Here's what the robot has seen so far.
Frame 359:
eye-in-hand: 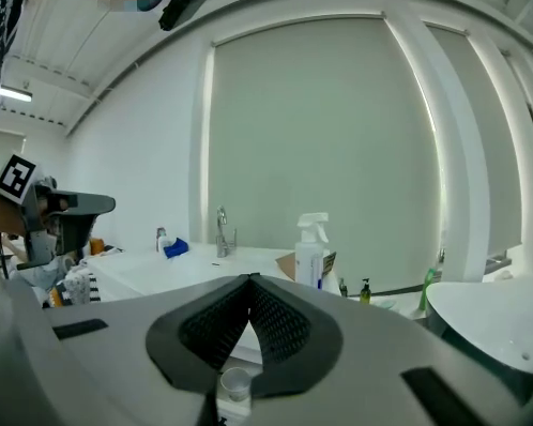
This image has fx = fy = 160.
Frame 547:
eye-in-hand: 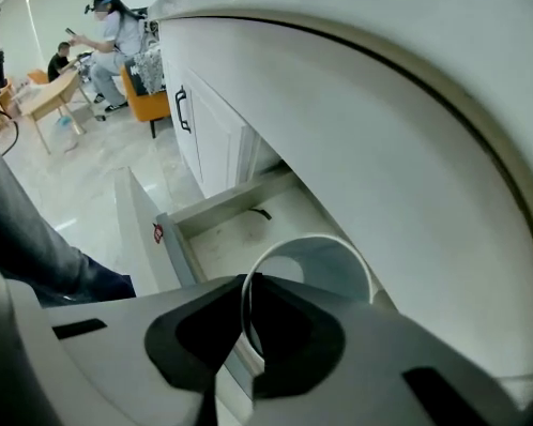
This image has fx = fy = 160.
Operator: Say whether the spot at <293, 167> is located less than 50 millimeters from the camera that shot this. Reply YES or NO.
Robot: NO.
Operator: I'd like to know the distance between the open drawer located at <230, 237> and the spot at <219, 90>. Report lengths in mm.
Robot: Around 202 millimeters.
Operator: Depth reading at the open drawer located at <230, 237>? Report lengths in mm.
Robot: Around 229 millimeters.
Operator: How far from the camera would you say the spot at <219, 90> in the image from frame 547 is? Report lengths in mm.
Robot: Around 164 millimeters.
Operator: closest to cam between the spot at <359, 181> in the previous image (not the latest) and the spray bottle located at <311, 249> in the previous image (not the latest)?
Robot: The spray bottle located at <311, 249> in the previous image (not the latest).
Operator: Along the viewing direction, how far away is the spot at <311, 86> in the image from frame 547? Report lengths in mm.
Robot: Around 73 millimeters.
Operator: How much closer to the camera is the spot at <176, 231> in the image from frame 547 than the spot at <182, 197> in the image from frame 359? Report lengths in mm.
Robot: 773 millimeters.
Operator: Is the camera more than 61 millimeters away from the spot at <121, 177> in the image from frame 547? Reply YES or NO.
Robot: YES.
